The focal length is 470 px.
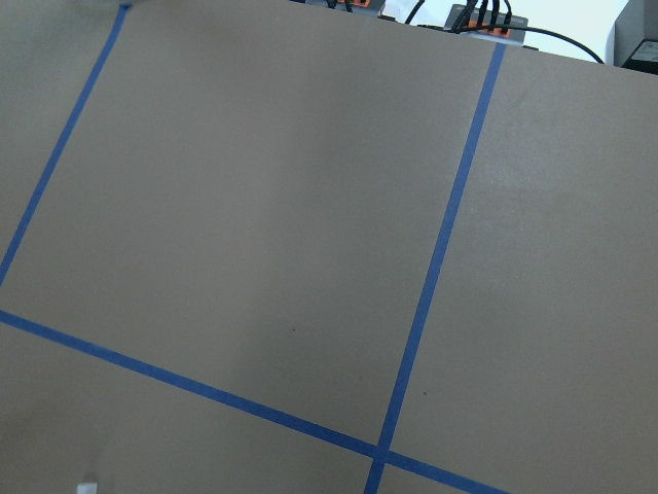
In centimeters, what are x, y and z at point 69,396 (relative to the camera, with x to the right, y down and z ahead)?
(-23.4, 13.6, 42.6)

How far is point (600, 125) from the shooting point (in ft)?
1.444

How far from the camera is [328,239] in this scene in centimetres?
43.9

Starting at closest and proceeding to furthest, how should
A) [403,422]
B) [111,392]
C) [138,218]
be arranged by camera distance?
[403,422]
[111,392]
[138,218]

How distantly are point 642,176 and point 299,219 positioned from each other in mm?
312

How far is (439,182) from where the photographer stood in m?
0.442

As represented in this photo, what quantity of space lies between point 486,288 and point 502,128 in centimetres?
15.5

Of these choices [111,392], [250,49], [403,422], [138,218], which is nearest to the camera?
[403,422]

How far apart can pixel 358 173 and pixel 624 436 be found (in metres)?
0.312

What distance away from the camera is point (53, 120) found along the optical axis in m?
0.500

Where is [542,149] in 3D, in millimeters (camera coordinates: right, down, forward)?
(198, -89, 440)

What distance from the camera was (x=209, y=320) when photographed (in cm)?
43.1

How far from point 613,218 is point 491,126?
0.136 metres

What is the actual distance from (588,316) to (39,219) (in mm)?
521

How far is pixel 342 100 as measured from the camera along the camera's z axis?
1.549ft

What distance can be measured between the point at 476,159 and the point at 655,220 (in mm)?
162

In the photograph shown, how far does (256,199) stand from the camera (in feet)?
1.494

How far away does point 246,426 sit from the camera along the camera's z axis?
405mm

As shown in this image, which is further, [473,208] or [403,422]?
[473,208]

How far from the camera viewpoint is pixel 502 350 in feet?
1.312

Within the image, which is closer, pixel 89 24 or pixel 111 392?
pixel 111 392

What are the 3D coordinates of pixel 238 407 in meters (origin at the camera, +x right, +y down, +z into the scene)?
(-0.079, 0.140, 0.409)

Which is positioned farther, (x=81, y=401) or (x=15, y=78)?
(x=15, y=78)
